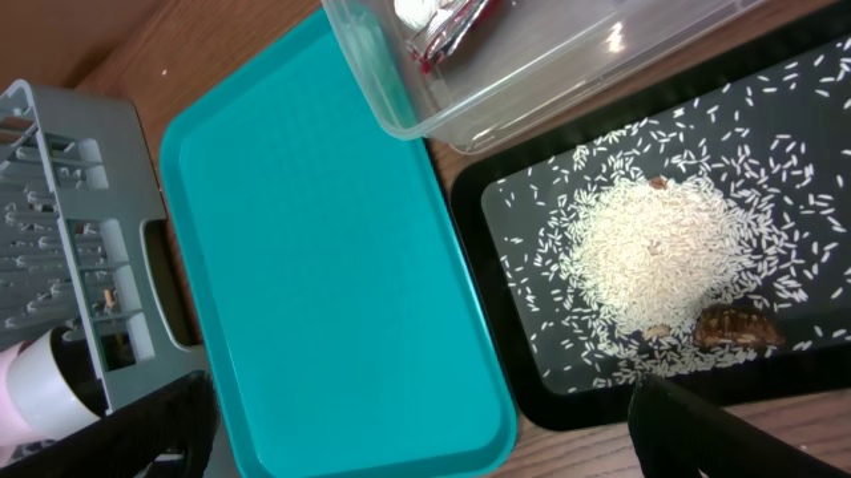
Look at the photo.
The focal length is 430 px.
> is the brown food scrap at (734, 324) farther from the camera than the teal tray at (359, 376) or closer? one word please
closer
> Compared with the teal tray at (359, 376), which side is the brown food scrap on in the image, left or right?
right
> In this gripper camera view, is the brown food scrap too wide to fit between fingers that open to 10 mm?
yes
